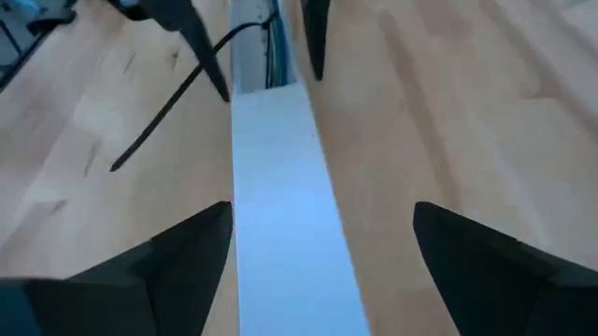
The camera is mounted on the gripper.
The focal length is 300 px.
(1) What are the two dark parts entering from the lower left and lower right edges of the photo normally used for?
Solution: They are normally used for grasping and holding objects.
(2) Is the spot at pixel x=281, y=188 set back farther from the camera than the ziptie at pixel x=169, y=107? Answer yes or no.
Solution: no
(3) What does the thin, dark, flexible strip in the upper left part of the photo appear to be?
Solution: A black zip tie or thin cable
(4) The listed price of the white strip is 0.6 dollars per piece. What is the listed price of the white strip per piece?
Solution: The listed price of the white strip is 0.6 dollars per piece.
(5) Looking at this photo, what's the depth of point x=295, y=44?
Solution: ~31.6cm
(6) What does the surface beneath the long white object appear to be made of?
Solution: Light-coloured wood
